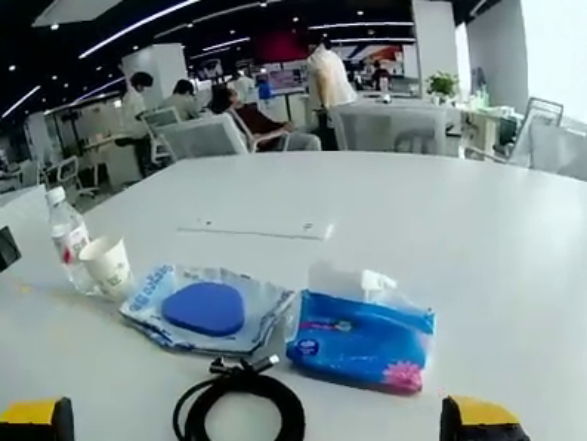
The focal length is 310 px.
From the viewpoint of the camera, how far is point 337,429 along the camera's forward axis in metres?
0.22

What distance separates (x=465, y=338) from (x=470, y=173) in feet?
2.14

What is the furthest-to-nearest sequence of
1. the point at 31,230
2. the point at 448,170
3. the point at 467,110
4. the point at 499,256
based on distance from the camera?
1. the point at 467,110
2. the point at 31,230
3. the point at 448,170
4. the point at 499,256

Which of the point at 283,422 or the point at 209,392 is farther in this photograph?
the point at 209,392

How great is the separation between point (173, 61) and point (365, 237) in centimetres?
585.0

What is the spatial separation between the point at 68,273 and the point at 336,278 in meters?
0.41

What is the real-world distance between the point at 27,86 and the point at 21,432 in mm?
6686

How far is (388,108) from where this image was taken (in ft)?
3.58

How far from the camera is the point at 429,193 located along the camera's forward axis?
0.68m

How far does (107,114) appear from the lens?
4.57 metres

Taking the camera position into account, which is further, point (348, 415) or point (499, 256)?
point (499, 256)

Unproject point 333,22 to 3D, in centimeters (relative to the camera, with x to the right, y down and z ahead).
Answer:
(87.4, -376.1, 508.6)

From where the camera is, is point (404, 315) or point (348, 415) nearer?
point (348, 415)

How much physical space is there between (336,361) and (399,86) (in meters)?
5.90

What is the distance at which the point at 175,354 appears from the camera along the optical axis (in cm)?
30.9

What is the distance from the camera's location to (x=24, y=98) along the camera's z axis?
3888 mm

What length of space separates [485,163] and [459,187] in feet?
1.05

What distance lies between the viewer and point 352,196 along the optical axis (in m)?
0.68

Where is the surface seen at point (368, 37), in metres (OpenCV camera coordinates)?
(1.508, -3.457, 5.087)

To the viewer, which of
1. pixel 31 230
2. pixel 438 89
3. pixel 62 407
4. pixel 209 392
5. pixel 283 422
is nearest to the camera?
pixel 62 407

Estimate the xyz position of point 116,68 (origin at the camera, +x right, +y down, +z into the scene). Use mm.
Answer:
(-3215, -3060, 4813)

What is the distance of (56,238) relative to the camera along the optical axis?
374mm

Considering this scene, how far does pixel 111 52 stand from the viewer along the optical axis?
459.3 centimetres
